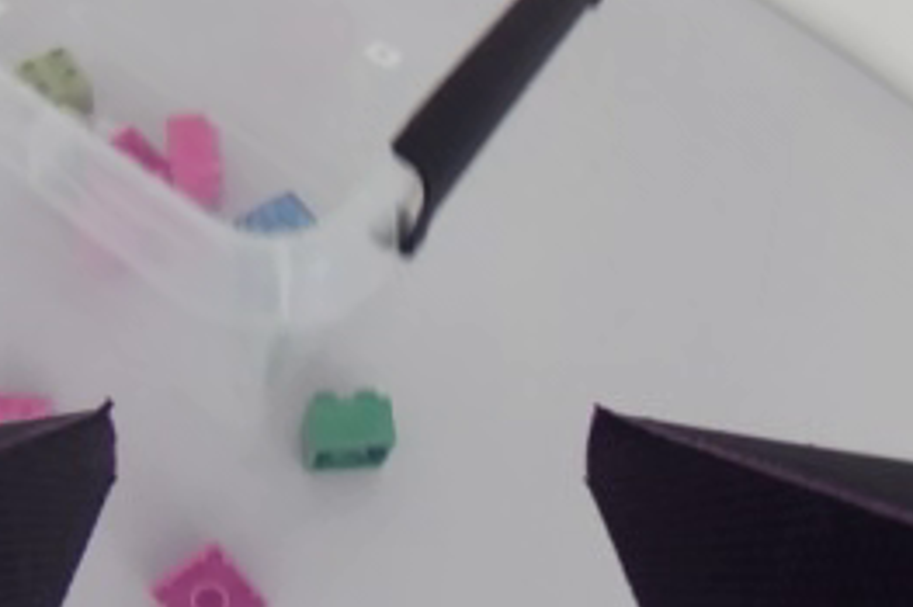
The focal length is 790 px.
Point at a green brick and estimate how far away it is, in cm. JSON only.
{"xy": [348, 435], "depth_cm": 28.3}
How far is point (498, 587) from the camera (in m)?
0.287
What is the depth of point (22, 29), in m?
0.411
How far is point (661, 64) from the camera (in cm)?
47.5
